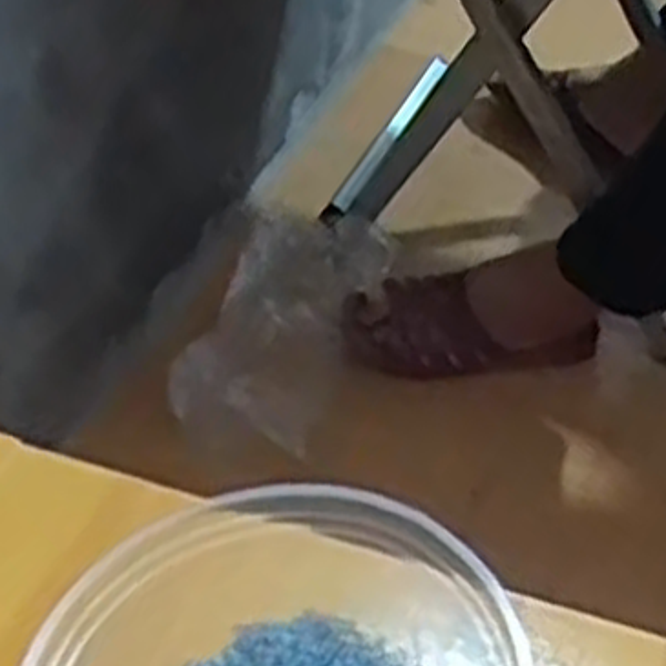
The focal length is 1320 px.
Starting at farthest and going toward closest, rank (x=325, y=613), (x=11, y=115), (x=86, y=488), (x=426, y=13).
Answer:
(x=426, y=13)
(x=11, y=115)
(x=86, y=488)
(x=325, y=613)

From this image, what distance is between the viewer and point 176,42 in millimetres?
1117

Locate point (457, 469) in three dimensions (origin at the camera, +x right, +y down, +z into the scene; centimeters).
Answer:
(10.5, 11.4, 111.7)

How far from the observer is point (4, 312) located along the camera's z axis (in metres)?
1.04

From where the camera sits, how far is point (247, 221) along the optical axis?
1.31m

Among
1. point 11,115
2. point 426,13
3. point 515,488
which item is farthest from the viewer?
point 426,13

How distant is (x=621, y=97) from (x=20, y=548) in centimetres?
105.0

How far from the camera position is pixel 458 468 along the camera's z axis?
3.661 feet

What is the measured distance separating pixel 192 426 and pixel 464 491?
0.24m

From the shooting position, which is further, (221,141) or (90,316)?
(221,141)

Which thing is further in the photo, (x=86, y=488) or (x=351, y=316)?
(x=351, y=316)

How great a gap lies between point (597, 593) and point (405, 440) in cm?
20.0

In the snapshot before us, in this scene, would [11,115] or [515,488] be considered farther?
[515,488]

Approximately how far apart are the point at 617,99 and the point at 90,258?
59.9 centimetres

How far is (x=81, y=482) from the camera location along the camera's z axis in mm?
491

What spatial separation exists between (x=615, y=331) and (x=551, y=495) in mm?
184

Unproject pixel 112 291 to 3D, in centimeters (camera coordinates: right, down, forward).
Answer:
(-19.1, -3.8, 116.6)

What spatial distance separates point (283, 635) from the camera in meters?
0.42

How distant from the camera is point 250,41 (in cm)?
128.6

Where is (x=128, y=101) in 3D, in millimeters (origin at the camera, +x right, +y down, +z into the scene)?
(-170, -193, 1102)

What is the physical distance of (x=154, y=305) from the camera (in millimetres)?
1226

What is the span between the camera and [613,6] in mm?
1292

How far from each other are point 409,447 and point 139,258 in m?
0.30
